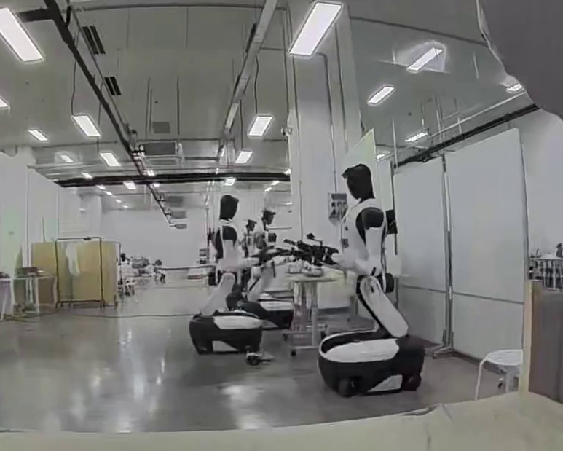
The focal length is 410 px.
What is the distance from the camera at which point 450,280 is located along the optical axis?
3505mm

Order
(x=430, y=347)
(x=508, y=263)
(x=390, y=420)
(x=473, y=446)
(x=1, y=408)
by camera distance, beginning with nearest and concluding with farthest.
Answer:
(x=473, y=446) → (x=390, y=420) → (x=1, y=408) → (x=508, y=263) → (x=430, y=347)

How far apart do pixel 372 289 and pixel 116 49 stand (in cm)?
706.2

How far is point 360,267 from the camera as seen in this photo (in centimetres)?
259.1

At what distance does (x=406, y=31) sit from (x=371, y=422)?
7943 mm

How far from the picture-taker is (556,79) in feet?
4.084

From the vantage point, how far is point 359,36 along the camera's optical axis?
24.401 ft

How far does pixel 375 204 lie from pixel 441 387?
1.349 meters

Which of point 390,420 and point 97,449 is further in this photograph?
point 390,420

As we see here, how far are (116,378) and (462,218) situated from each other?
321.9 cm

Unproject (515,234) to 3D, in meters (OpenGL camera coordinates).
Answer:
(1.672, -0.027, -2.681)

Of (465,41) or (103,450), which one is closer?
(103,450)

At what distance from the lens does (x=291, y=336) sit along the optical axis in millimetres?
4516

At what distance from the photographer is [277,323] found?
4.982m

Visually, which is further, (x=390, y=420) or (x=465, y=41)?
(x=465, y=41)

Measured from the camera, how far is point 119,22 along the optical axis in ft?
21.188

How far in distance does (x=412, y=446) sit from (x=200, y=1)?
6997mm

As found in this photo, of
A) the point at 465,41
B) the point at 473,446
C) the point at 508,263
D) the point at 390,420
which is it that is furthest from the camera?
the point at 465,41

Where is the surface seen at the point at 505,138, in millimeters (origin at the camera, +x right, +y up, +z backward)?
(1642, 670, -2753)

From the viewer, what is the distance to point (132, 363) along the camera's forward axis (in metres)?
3.623

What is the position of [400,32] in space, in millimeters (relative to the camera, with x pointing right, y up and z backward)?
(2344, 3774, -7380)

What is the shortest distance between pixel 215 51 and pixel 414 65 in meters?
4.078

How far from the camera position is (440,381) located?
2729 mm
